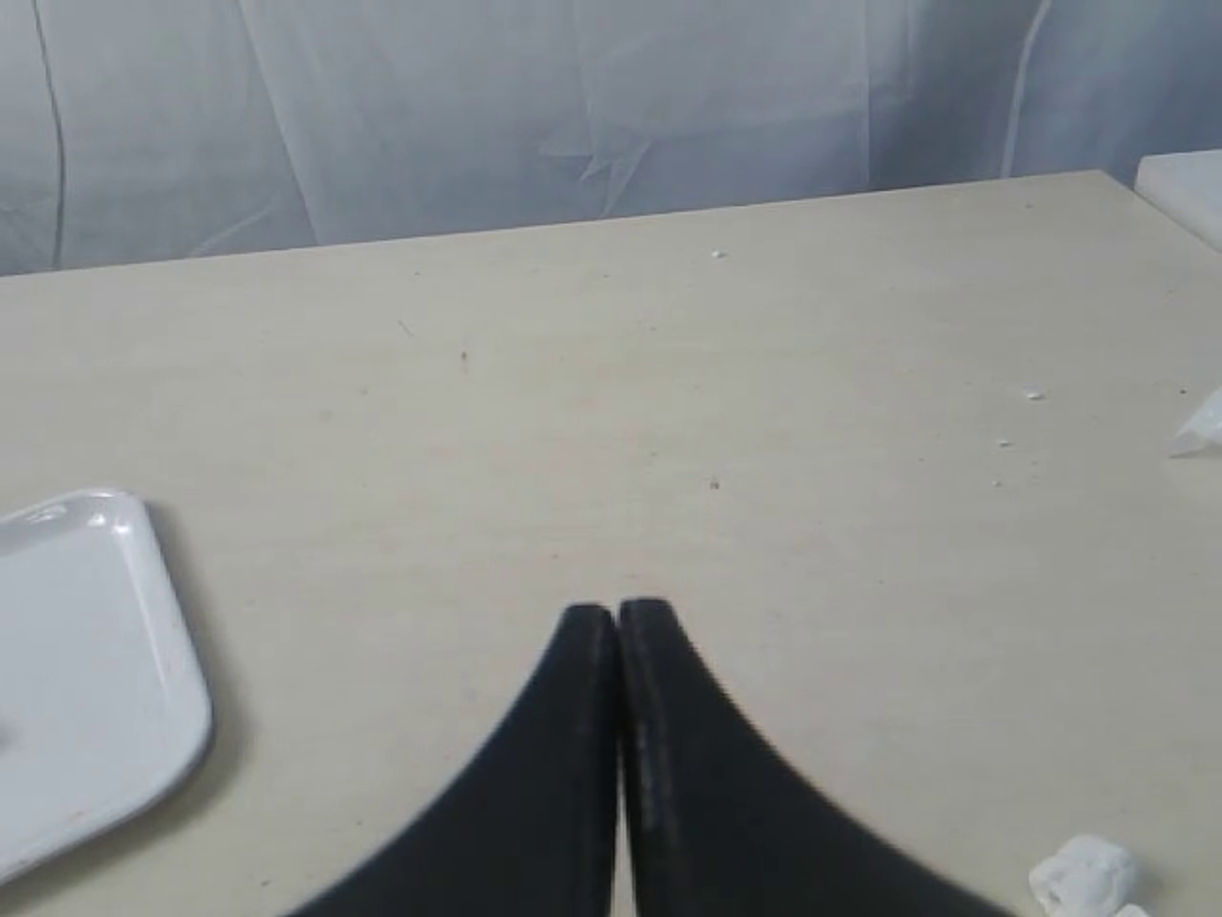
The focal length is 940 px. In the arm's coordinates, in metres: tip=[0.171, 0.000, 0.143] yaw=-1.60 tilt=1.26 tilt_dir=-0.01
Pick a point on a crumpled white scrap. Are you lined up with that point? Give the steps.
Crumpled white scrap: at (1087, 877)
Where the gripper would land if lowered vertically: below the picture
Error right in the picture ≈ 0.118 m
Error up in the picture ≈ 0.046 m
Picture right, in the arm's axes = (cos(yaw), sin(yaw)) = (cos(-1.60), sin(-1.60)) = (-0.029, -1.000)
Picture up, in the arm's axes = (-sin(yaw), cos(yaw)) = (1.000, -0.029)
Move = error right × picture right + error up × picture up = 0.118 × (-0.029, -1.000) + 0.046 × (1.000, -0.029) = (0.043, -0.119) m
Target = tip + move = (0.171, 0.000) + (0.043, -0.119) = (0.214, -0.119) m
Distance to move = √(0.043² + (-0.119)²) = 0.127 m
Lined up (within 0.02 m)? 0.127 ≥ 0.02, so no
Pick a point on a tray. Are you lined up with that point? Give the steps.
Tray: at (115, 633)
Where the gripper would land if lowered vertically: below the picture
Error right in the picture ≈ -0.199 m
Error up in the picture ≈ 0.163 m
Picture right, in the arm's axes = (cos(yaw), sin(yaw)) = (cos(-1.60), sin(-1.60)) = (-0.029, -1.000)
Picture up, in the arm's axes = (-sin(yaw), cos(yaw)) = (1.000, -0.029)
Move = error right × picture right + error up × picture up = -0.199 × (-0.029, -1.000) + 0.163 × (1.000, -0.029) = (0.169, 0.194) m
Target = tip + move = (0.171, 0.000) + (0.169, 0.194) = (0.340, 0.194) m
Distance to move = √(0.169² + 0.194²) = 0.257 m
Lined up (within 0.02 m)? 0.257 ≥ 0.02, so no
